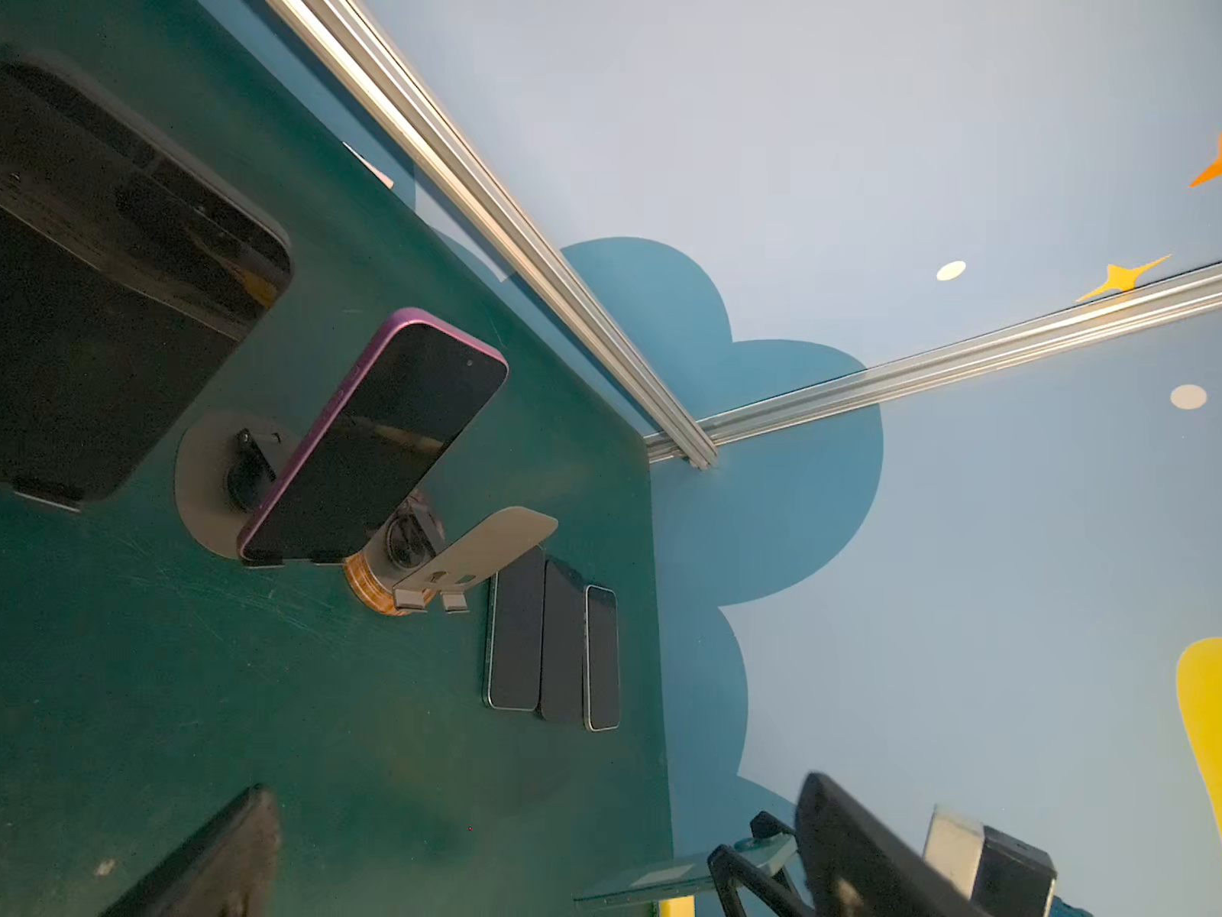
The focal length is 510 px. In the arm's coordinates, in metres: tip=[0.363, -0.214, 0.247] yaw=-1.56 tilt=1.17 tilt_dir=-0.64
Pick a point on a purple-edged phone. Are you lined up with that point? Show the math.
Purple-edged phone: at (384, 429)
Spot straight below the gripper: (78, 758)
Offset right in the picture ≈ 0.040 m
Offset up in the picture ≈ 0.125 m
Picture right, in the arm's axes = (cos(yaw), sin(yaw)) = (cos(-1.56), sin(-1.56)) = (0.011, -1.000)
Picture up, in the arm's axes = (-sin(yaw), cos(yaw)) = (1.000, 0.011)
Move = offset right × picture right + offset up × picture up = 0.040 × (0.011, -1.000) + 0.125 × (1.000, 0.011) = (0.125, -0.039) m
Goal = tip + move = (0.363, -0.214) + (0.125, -0.039) = (0.488, -0.253) m
Distance to move = √(0.125² + (-0.039)²) = 0.131 m
Lined up (within 0.02 m)? 0.131 ≥ 0.02, so no
